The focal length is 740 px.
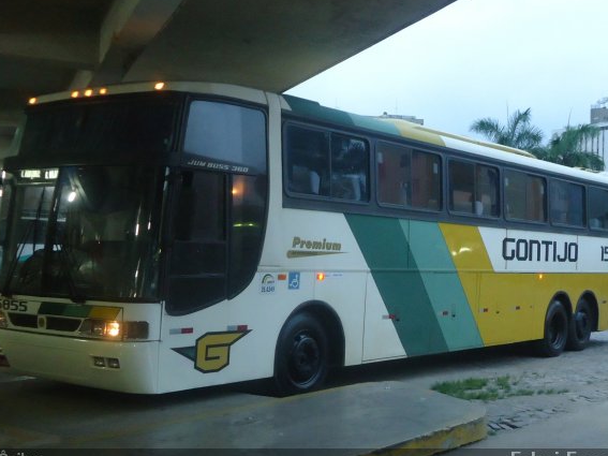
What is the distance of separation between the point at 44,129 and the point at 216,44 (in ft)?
17.9

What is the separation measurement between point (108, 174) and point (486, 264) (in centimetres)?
671

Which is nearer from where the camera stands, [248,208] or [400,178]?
[248,208]

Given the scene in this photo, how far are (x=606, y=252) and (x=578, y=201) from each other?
5.43 ft

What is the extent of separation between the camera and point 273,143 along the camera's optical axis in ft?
27.5

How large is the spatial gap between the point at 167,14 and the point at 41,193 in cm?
378

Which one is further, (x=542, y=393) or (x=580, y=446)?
(x=542, y=393)

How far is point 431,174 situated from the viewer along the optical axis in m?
10.8

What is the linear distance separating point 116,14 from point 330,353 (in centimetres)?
621

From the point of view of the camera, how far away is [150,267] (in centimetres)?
700

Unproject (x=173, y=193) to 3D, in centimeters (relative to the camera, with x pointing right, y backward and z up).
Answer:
(-127, -718, 33)

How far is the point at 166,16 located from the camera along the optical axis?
34.5 ft

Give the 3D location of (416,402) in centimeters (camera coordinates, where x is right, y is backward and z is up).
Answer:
(116, -764, -180)

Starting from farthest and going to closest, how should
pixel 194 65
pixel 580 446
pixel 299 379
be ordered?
pixel 194 65, pixel 299 379, pixel 580 446

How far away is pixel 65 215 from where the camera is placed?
7.51 meters

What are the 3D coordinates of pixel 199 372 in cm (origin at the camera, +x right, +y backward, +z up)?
(-103, -736, -143)

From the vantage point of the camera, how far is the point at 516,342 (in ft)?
43.9

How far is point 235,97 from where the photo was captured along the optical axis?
7.94 metres

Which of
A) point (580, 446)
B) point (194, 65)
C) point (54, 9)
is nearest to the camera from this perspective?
point (580, 446)

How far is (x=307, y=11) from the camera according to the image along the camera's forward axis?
10933 mm

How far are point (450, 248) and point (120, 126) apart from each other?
557 cm

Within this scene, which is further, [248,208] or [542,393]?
[542,393]

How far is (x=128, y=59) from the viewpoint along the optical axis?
1329 centimetres
